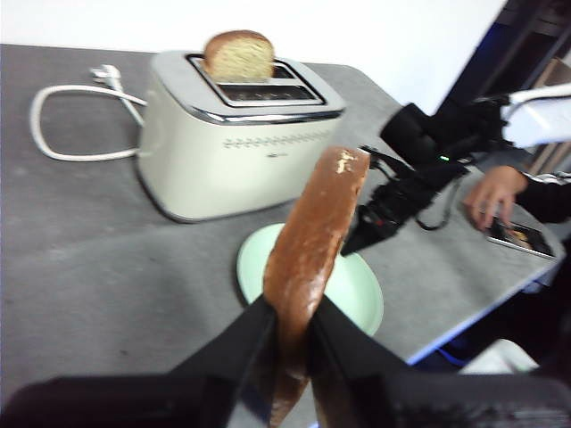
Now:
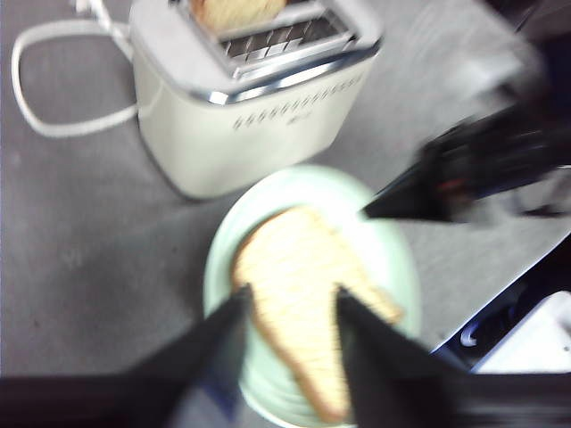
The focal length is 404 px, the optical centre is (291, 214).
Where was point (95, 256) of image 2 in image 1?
[77, 254]
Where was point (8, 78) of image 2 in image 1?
[28, 114]
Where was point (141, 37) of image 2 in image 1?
[160, 73]
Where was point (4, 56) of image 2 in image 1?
[28, 99]
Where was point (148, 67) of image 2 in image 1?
[161, 95]
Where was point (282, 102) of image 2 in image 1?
[265, 135]
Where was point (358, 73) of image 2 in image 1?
[325, 128]
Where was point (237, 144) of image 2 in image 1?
[224, 165]
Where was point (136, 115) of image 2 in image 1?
[135, 154]
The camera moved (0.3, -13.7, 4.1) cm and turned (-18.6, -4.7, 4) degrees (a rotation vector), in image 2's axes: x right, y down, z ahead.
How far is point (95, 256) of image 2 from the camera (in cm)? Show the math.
Same point in image 1: (77, 254)
Lens distortion: small
With the camera's turn undone = (77, 254) rotated by (18.6, 4.7, -4) degrees = (114, 136)
Disparity in y = 136 − 256 = -120 px
Pixels from centre = 136 − 214 = -78 px
Depth = (focal length × move down − pixels from centre × move ahead) / disparity = (404 × (-13.7) − (-78) × 4.1) / (-120) = (-5534.8 − (-319.8)) / (-120) = -5215 / (-120) = 43.5 cm
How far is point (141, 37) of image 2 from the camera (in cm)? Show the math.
Same point in image 1: (160, 73)
Lens distortion: small
With the camera's turn undone = (160, 73) rotated by (18.6, 4.7, -4) degrees = (159, -82)
Disparity in y = -82 − 37 = -119 px
Pixels from centre = -82 − 214 = -296 px
Depth = (focal length × move down − pixels from centre × move ahead) / disparity = (404 × (-13.7) − (-296) × 4.1) / (-119) = (-5534.8 − (-1213.6)) / (-119) = -4321.2 / (-119) = 36.3 cm
